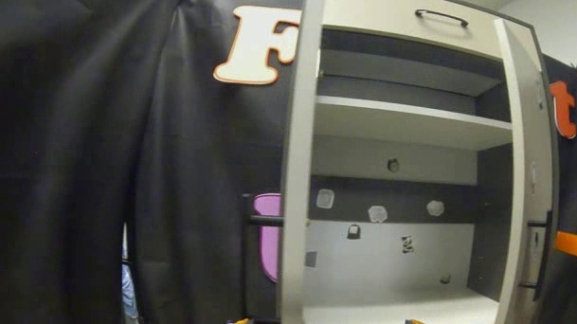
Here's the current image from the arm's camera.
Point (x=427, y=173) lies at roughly 70.2 cm from the camera.
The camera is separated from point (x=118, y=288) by 58.6 cm.
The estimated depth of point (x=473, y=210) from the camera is 68.6 cm.
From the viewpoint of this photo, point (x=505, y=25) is 35.5 cm away.
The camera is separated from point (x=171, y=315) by 67.2 cm.
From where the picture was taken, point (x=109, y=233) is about 58.3 cm away.
